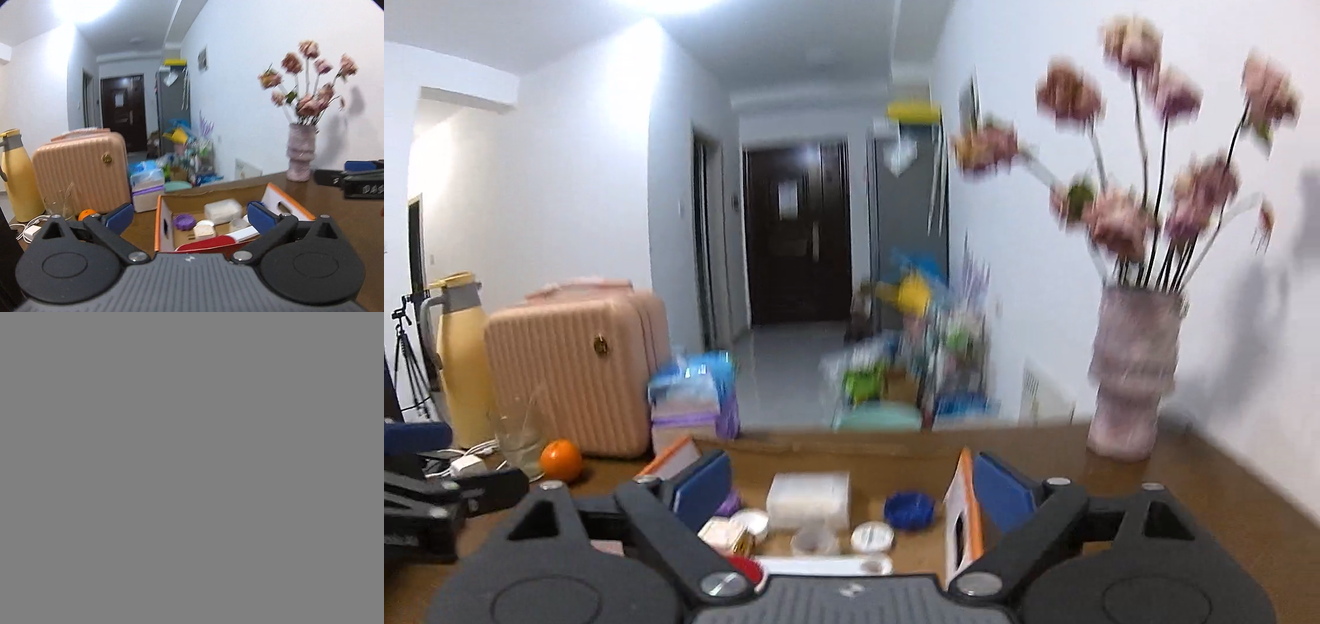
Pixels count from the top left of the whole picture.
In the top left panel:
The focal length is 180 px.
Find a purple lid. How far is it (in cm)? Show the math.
Location: (184, 221)
Opposite edges: (173, 222), (197, 222)
Apparent size = 197 − 173 = 24 px
Real size ≈ 6.0 cm
Depth = focal length × real size / apparent size = 180 × 6.0 / 24 = 45.0 cm
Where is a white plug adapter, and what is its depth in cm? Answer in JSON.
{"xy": [204, 232], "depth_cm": 37.2}
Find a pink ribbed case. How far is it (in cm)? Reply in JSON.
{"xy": [81, 173], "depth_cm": 43.2}
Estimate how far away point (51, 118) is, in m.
2.01
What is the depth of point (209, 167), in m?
2.27
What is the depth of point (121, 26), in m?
2.35
